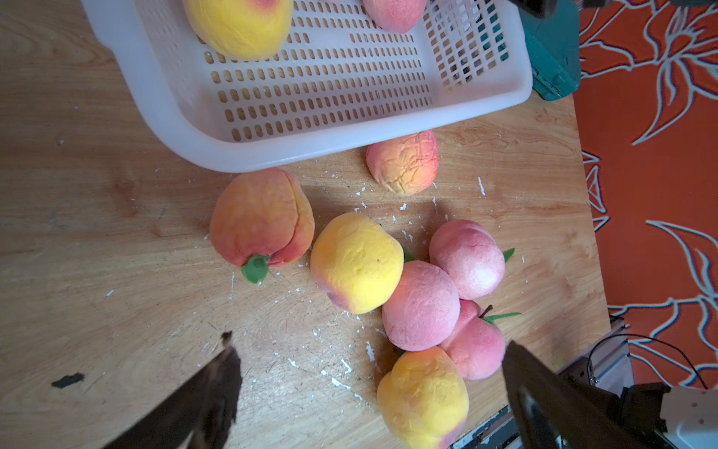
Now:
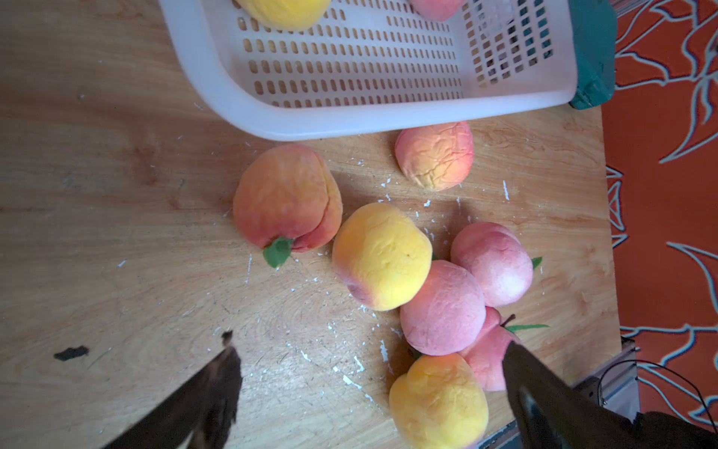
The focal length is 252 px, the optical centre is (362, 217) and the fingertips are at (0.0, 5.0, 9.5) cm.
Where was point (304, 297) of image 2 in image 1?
[288, 307]
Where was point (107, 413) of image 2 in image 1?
[105, 433]
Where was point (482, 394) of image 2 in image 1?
[461, 383]
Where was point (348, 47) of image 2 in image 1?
[314, 67]
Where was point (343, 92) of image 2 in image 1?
[312, 111]
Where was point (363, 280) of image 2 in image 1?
[338, 287]
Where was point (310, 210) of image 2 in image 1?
[280, 228]
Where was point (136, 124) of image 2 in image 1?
[115, 161]
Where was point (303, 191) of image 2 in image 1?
[271, 212]
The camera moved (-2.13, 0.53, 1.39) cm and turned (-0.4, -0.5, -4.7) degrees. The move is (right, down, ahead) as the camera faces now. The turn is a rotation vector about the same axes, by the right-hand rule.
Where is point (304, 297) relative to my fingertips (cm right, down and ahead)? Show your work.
In image 1: (288, 307)
Lens distortion: small
Without the rotation = (288, 307) rotated by (0.4, 0.5, 4.7) degrees = (284, 299)
Shift in x = 284 - 304 = -20 px
Pixels from centre = 284 - 362 = -78 px
Depth = (focal length * move right - pixels from centre * move ahead) / shift = (252 * (-2.13) - (-78) * 1.39) / (-20) = (-536.76 - (-108.42)) / (-20) = -428.34 / (-20) = 21.4 cm
Right of the camera: about -4.9 cm
Down from the camera: about 6.3 cm
From the fingertips = (right, down, depth) - fingertips = (-4.9, 6.3, 21.4) - (0.0, 5.0, 9.5) = (-4.9, 1.3, 11.9) cm
Between the fingers? no
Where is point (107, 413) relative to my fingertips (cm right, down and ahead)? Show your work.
In image 1: (105, 433)
Lens distortion: small, but non-square pixels can throw off triangulation
Depth by eye: about 15.1 cm
Right of the camera: about -15.4 cm
Down from the camera: about 11.0 cm
From the fingertips = (right, down, depth) - fingertips = (-15.4, 11.0, 15.1) - (0.0, 5.0, 9.5) = (-15.4, 6.0, 5.6) cm
Between the fingers? no
